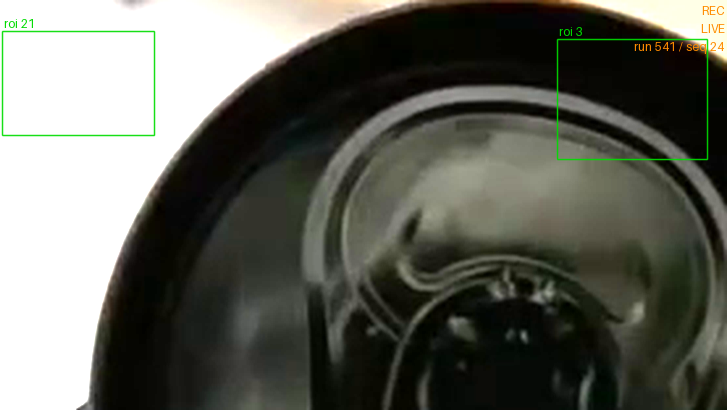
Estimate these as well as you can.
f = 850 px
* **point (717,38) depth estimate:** 9in.
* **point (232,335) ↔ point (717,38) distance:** 8in.
